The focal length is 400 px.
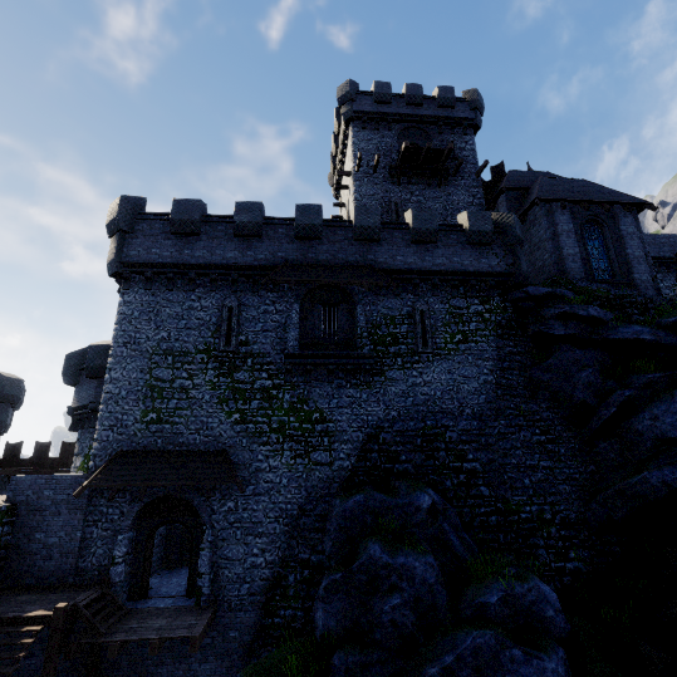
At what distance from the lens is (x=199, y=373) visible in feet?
59.9

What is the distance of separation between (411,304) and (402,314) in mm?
733

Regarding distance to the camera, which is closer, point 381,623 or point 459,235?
point 381,623

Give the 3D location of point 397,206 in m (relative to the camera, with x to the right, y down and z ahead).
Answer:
(4.20, -9.39, 27.84)

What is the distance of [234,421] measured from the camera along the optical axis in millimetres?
17836

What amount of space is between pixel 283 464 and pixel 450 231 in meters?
14.2

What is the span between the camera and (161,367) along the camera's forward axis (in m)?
18.2

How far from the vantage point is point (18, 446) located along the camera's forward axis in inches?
1236

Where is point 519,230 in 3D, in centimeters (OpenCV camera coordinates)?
(977, -588, 2122)

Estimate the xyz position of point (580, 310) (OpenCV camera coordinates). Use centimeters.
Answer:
(1150, -136, 1881)

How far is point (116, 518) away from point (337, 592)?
9291 millimetres

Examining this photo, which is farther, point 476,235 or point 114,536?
point 476,235

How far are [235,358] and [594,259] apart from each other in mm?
20080

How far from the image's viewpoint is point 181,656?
1534 cm

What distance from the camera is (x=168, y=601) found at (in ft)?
53.6

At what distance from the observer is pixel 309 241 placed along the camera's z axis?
2013 cm

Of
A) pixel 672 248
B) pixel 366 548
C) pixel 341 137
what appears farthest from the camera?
pixel 672 248

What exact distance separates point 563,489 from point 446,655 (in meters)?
8.96

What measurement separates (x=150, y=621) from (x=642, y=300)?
25987mm

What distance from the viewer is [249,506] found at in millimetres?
16964

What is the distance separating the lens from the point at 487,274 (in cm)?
2051

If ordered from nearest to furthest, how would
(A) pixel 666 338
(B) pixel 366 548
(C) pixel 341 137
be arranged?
(B) pixel 366 548 → (A) pixel 666 338 → (C) pixel 341 137

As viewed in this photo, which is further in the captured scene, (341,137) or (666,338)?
(341,137)
